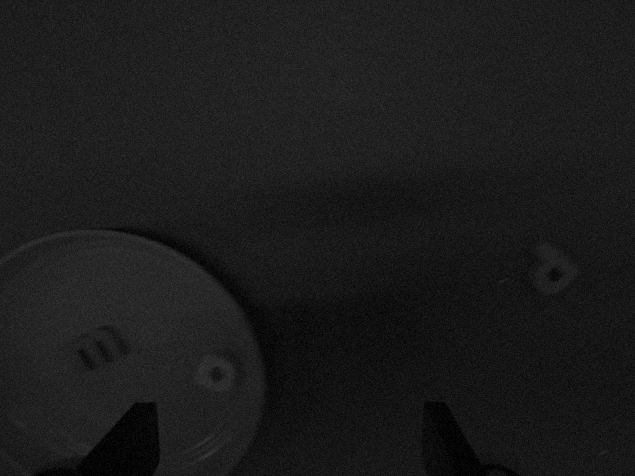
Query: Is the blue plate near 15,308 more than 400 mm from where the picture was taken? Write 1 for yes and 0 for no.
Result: 0
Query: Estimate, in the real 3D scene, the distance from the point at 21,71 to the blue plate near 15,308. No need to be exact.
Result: 149 mm.
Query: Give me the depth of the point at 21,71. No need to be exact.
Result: 271 mm.
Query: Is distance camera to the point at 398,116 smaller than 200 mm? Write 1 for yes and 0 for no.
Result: 0
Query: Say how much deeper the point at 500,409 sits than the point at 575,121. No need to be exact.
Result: 44 mm.
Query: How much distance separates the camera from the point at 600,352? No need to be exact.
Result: 295 mm.
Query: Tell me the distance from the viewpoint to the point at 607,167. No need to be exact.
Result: 268 mm.
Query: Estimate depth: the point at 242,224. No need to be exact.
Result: 286 mm.
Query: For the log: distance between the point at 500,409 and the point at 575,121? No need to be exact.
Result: 194 mm.
